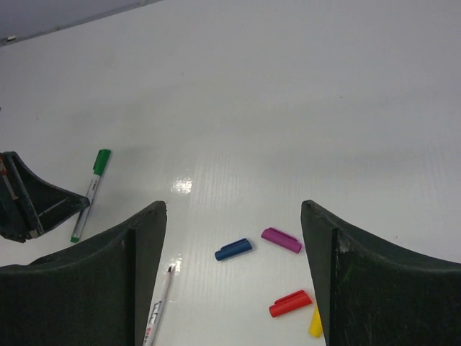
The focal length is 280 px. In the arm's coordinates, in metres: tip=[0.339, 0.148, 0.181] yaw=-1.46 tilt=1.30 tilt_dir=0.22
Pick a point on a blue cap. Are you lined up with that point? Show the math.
Blue cap: at (242, 245)
Spot straight below the gripper: (291, 247)
Gap right in the picture ≈ -0.052 m
Gap up in the picture ≈ 0.005 m
Picture right, in the arm's axes = (cos(yaw), sin(yaw)) = (cos(-1.46), sin(-1.46)) = (0.111, -0.994)
Picture up, in the arm's axes = (-sin(yaw), cos(yaw)) = (0.994, 0.111)
Move = gap right × picture right + gap up × picture up = -0.052 × (0.111, -0.994) + 0.005 × (0.994, 0.111) = (-0.001, 0.052) m
New position = tip + move = (0.339, 0.148) + (-0.001, 0.052) = (0.338, 0.200) m
Length of the move = √((-0.001)² + 0.052²) = 0.052 m
Lined up (within 0.02 m)? 0.052 ≥ 0.02, so no
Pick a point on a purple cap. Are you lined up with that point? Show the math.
Purple cap: at (271, 234)
Spot straight below the gripper: (291, 247)
Gap right in the picture ≈ -0.020 m
Gap up in the picture ≈ 0.014 m
Picture right, in the arm's axes = (cos(yaw), sin(yaw)) = (cos(-1.46), sin(-1.46)) = (0.111, -0.994)
Picture up, in the arm's axes = (-sin(yaw), cos(yaw)) = (0.994, 0.111)
Move = gap right × picture right + gap up × picture up = -0.020 × (0.111, -0.994) + 0.014 × (0.994, 0.111) = (0.012, 0.021) m
New position = tip + move = (0.339, 0.148) + (0.012, 0.021) = (0.351, 0.169) m
Length of the move = √(0.012² + 0.021²) = 0.024 m
Lined up (within 0.02 m)? 0.024 ≥ 0.02, so no
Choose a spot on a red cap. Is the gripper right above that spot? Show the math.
Red cap: at (298, 299)
Spot straight below the gripper: (291, 247)
Gap right in the picture ≈ 0.004 m
Gap up in the picture ≈ -0.049 m
Picture right, in the arm's axes = (cos(yaw), sin(yaw)) = (cos(-1.46), sin(-1.46)) = (0.111, -0.994)
Picture up, in the arm's axes = (-sin(yaw), cos(yaw)) = (0.994, 0.111)
Move = gap right × picture right + gap up × picture up = 0.004 × (0.111, -0.994) + (-0.049) × (0.994, 0.111) = (-0.048, -0.009) m
New position = tip + move = (0.339, 0.148) + (-0.048, -0.009) = (0.291, 0.139) m
Length of the move = √((-0.048)² + (-0.009)²) = 0.049 m
Lined up (within 0.02 m)? 0.049 ≥ 0.02, so no
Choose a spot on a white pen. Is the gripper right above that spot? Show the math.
White pen: at (153, 324)
Spot straight below the gripper: (291, 247)
Gap right in the picture ≈ -0.159 m
Gap up in the picture ≈ -0.076 m
Picture right, in the arm's axes = (cos(yaw), sin(yaw)) = (cos(-1.46), sin(-1.46)) = (0.111, -0.994)
Picture up, in the arm's axes = (-sin(yaw), cos(yaw)) = (0.994, 0.111)
Move = gap right × picture right + gap up × picture up = -0.159 × (0.111, -0.994) + (-0.076) × (0.994, 0.111) = (-0.093, 0.150) m
New position = tip + move = (0.339, 0.148) + (-0.093, 0.150) = (0.246, 0.298) m
Length of the move = √((-0.093)² + 0.150²) = 0.176 m
Lined up (within 0.02 m)? 0.176 ≥ 0.02, so no
